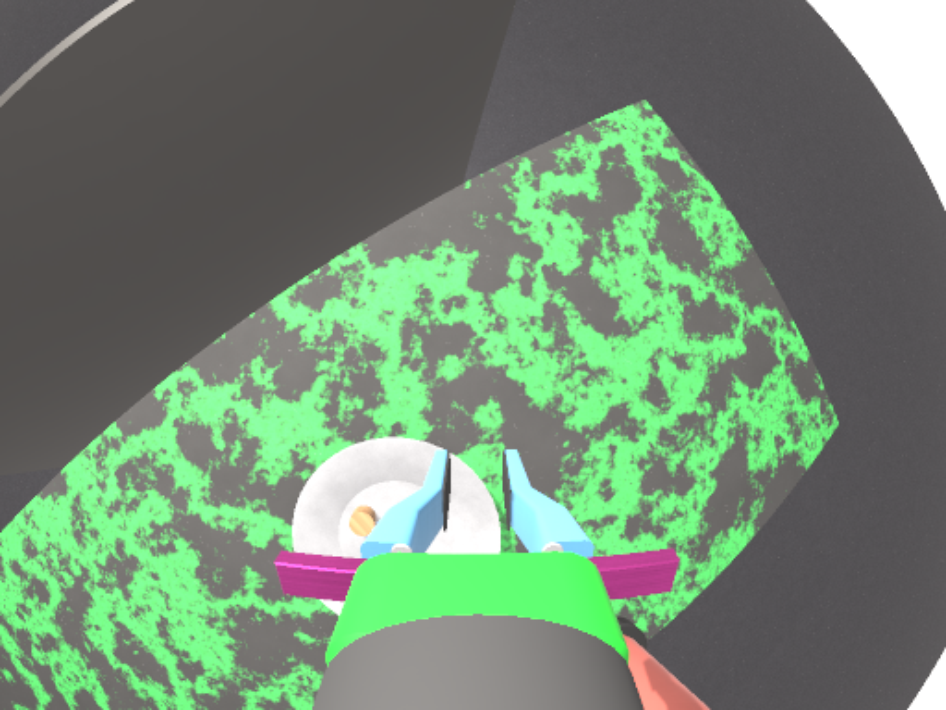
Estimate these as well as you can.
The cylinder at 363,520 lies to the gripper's left.
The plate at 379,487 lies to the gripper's left.
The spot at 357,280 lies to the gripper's left.
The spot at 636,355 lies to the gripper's right.
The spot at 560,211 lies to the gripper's right.
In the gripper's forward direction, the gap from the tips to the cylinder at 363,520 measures 15.2 centimetres.
